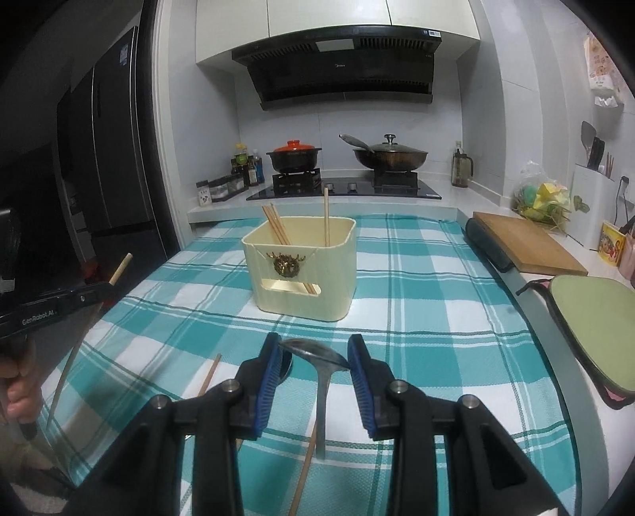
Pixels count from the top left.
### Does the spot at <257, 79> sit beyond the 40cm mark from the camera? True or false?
true

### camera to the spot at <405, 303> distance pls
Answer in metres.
0.380m

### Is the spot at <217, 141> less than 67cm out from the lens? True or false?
false

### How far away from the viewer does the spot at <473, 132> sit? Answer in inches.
32.1in

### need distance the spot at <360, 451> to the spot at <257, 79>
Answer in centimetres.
135.5cm

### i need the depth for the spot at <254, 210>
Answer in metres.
0.827m

